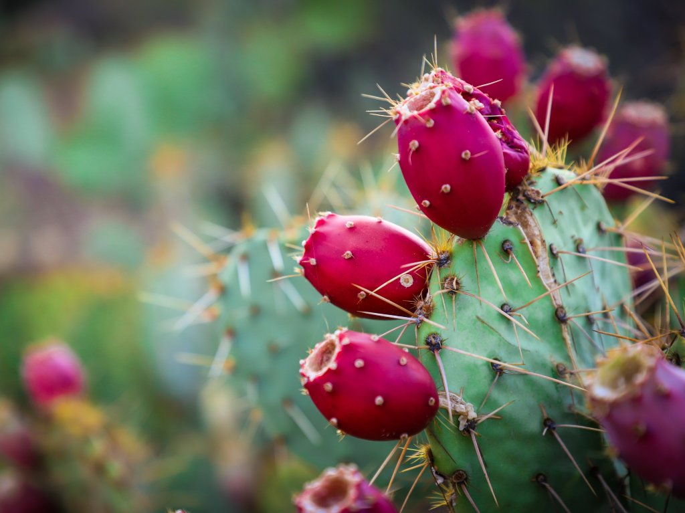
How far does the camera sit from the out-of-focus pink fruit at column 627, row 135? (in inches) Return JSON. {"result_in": 19.5}
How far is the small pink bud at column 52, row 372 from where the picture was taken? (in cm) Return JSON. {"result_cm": 60.3}
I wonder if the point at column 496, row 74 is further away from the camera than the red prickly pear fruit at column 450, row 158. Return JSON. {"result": true}
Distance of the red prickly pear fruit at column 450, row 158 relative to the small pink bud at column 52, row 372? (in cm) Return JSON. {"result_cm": 38.0}
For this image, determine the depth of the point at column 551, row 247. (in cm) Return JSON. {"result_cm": 36.6}
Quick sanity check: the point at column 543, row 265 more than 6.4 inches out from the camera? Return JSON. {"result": true}
